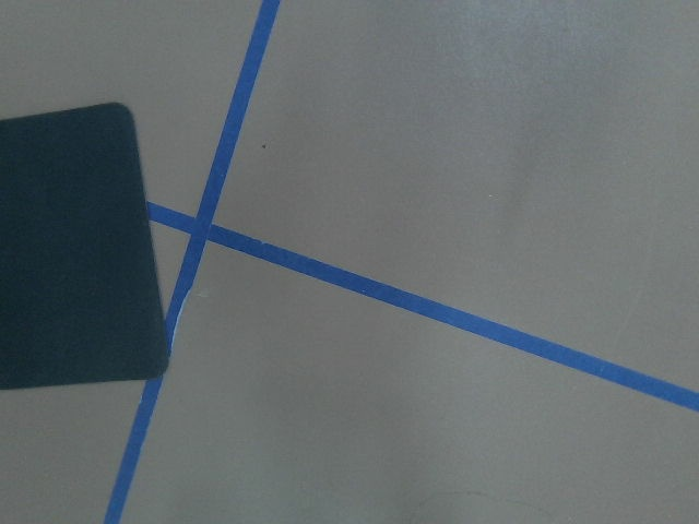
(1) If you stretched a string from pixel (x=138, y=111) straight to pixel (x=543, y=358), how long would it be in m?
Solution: approximately 0.272 m
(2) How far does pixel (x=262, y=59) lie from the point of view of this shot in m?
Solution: approximately 0.283 m
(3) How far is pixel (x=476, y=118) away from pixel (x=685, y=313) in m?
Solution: approximately 0.156 m
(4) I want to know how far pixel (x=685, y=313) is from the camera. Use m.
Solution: approximately 0.274 m
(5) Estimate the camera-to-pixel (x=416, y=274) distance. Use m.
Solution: approximately 0.286 m
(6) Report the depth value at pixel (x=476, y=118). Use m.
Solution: approximately 0.275 m
